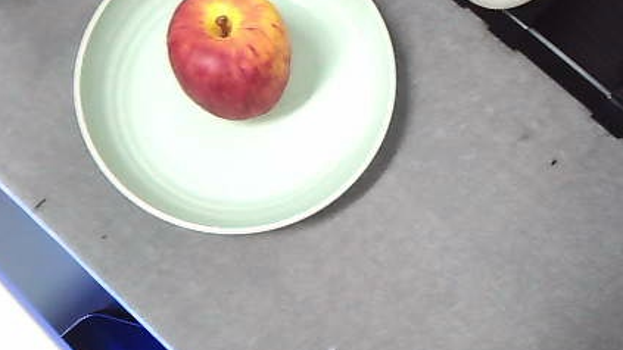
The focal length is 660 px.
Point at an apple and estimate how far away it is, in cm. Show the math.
Position in the image: (230, 53)
Endpoints: (168, 52), (290, 52)
Size in the image = 290 - 168 = 122 px
Actual size: about 6.9 cm
Distance from the camera = focal length * actual size / size in the image = 660 * 6.9 / 122 = 37.3 cm
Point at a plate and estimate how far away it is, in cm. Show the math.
Position in the image: (317, 134)
Endpoints: (74, 83), (396, 83)
Size in the image = 396 - 74 = 322 px
Actual size: about 20.0 cm
Distance from the camera = focal length * actual size / size in the image = 660 * 20.0 / 322 = 41.0 cm
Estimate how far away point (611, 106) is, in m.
0.418
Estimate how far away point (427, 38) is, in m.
0.448
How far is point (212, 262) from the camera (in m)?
0.420
